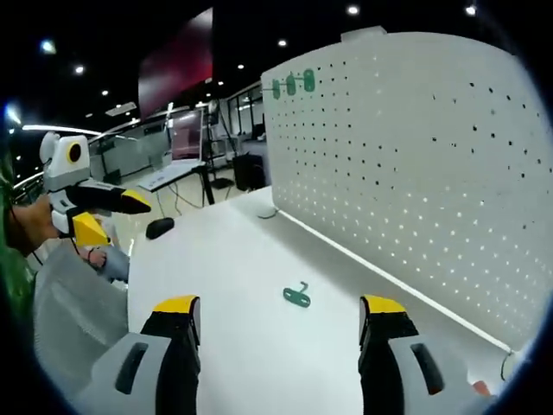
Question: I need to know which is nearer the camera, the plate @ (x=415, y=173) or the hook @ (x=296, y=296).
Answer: In this photo, of the plate @ (x=415, y=173) and the hook @ (x=296, y=296), the one closer to the camera is the plate.

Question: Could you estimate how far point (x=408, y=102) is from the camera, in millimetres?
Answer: The camera is separated from point (x=408, y=102) by 145 millimetres.

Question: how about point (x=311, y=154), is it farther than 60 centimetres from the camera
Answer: no

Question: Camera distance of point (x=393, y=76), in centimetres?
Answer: The distance from the camera to point (x=393, y=76) is 14.2 centimetres.

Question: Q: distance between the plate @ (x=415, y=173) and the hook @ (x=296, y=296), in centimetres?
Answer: The direct distance between the plate @ (x=415, y=173) and the hook @ (x=296, y=296) works out to 22.8 centimetres.

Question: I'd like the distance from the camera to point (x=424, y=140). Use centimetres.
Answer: The distance from the camera to point (x=424, y=140) is 14.9 centimetres.

